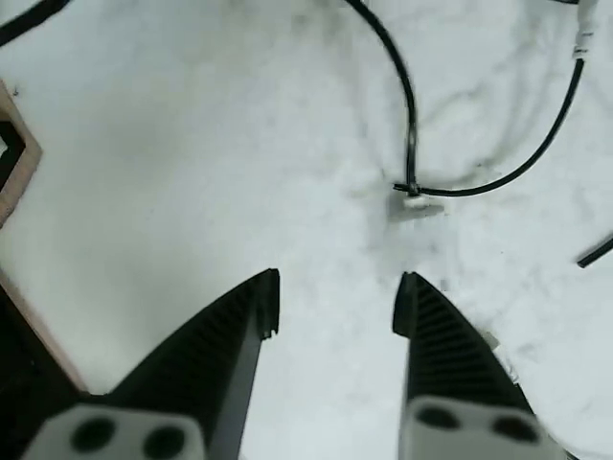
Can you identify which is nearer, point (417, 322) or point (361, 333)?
point (417, 322)

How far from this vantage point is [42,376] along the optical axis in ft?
0.75

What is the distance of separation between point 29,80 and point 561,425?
1.171 ft

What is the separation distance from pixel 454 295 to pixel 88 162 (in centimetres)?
20.7

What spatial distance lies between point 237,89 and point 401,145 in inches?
3.50

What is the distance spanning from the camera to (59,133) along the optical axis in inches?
8.24

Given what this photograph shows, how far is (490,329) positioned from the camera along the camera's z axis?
0.26m

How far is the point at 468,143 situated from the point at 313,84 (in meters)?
0.09

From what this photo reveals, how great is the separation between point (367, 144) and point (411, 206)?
0.04m

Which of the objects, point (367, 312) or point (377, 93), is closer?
point (377, 93)

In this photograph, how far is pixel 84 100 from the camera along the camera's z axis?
207 millimetres

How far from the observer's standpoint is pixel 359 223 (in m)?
0.23

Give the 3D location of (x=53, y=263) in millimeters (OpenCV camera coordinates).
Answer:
(-126, 20, 222)

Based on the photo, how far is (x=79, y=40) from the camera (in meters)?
0.20

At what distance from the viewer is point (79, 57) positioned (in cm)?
20.3

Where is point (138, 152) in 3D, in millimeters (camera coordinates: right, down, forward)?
(-80, -35, 215)

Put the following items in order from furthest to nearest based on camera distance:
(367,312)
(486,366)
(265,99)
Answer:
(367,312), (265,99), (486,366)

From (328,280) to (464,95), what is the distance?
12.1 cm

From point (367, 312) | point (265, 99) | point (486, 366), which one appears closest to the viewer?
point (486, 366)

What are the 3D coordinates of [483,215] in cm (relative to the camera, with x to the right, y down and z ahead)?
(10.0, -0.5, 24.1)

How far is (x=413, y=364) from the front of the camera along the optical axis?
93 mm

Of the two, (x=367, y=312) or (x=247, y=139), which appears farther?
(x=367, y=312)

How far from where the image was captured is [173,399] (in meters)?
0.08
